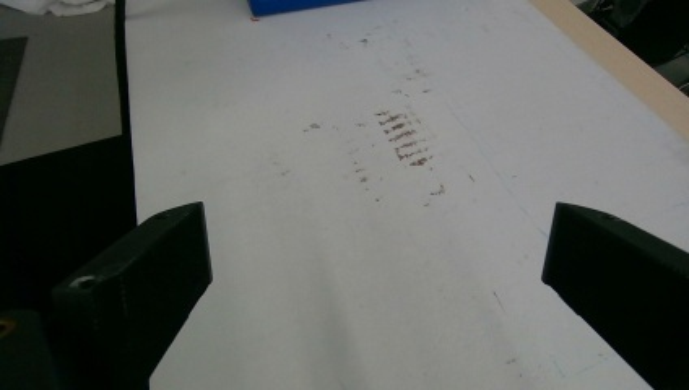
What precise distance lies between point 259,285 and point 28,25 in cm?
186.2

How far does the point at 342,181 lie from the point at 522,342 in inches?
7.07

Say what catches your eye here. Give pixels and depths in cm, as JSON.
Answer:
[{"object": "white board", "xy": [325, 244], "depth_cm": 27.4}]

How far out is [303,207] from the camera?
0.955 ft

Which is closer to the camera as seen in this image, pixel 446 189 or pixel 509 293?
pixel 509 293

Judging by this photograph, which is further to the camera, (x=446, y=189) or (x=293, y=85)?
(x=293, y=85)

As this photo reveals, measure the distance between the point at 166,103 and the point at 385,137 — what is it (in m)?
0.219

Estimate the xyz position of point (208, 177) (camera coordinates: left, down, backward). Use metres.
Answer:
(0.116, -0.014, -0.303)

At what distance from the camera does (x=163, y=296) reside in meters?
0.073

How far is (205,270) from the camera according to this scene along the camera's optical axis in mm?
92

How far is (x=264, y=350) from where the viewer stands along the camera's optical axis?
23.3cm

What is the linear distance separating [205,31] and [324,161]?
9.24 inches

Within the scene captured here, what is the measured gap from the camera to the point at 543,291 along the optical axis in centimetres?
25.9

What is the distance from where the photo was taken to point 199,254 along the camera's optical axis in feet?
0.291

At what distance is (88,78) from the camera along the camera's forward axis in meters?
1.285

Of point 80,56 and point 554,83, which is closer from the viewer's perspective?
point 554,83

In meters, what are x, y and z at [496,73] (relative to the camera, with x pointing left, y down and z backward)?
(-0.168, -0.133, -0.388)

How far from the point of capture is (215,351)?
23.2 centimetres
